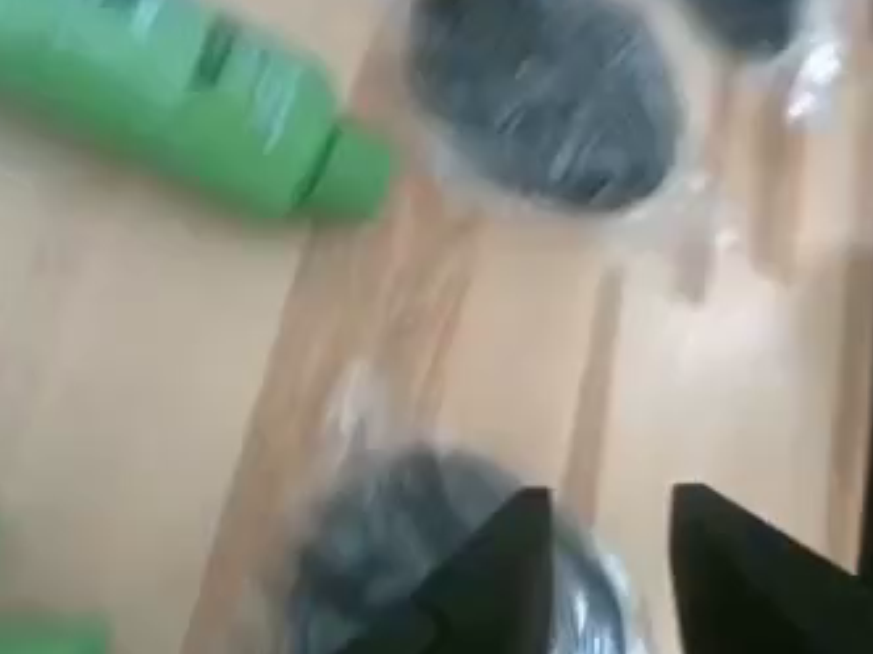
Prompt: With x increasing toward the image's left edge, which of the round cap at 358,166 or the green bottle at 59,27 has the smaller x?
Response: the round cap

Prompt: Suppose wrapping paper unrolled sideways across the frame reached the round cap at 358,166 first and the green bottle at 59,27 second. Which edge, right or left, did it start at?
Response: right

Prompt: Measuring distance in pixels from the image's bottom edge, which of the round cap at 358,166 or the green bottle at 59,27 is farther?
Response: the green bottle

